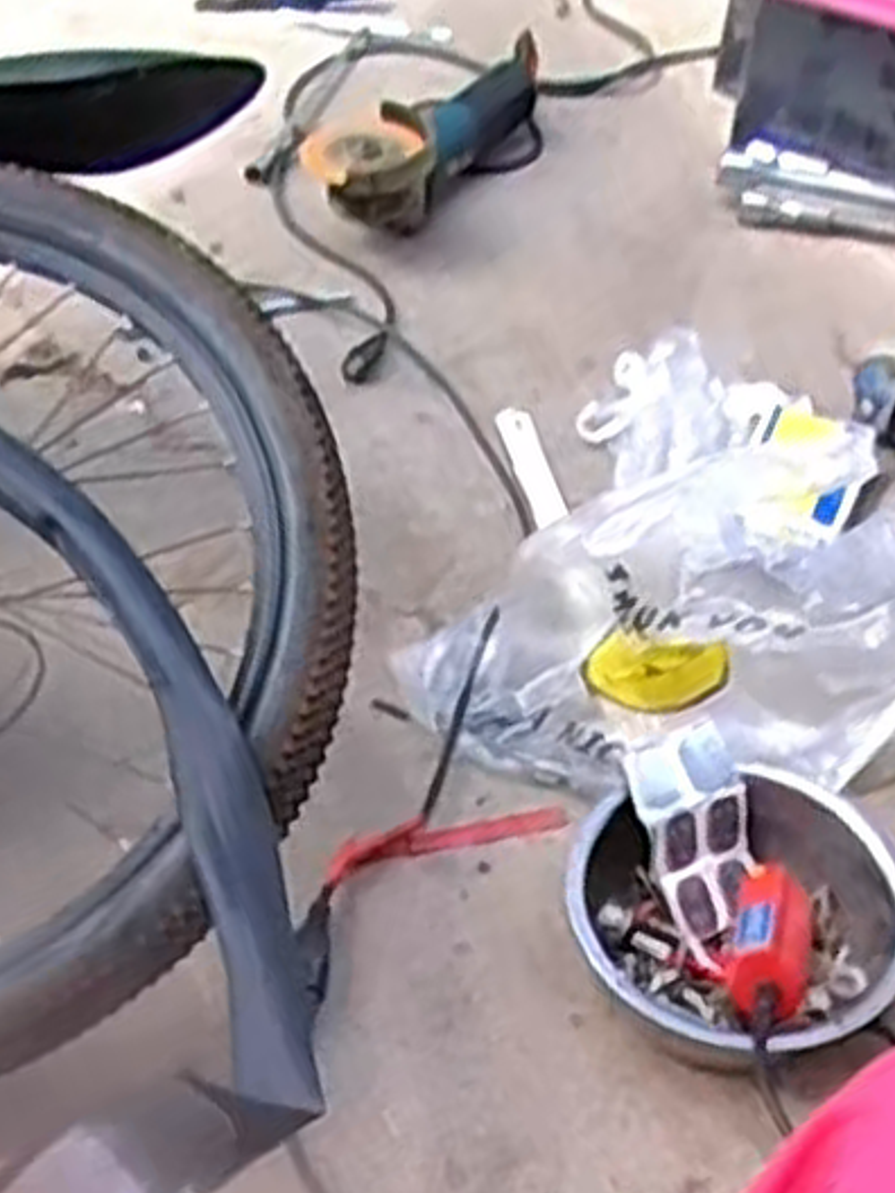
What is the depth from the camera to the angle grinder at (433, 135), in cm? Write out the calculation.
Opposite edges: (304, 171), (538, 57)
Actual size across the view ≈ 22.6 cm
Size in the image = √((538 − 304)² + (171 − 57)²) = 260 px
Focal length ≈ 1580 px
Distance from the camera = focal length × actual size ÷ size in the image = 1580 × 22.6 ÷ 260 = 137.3 cm
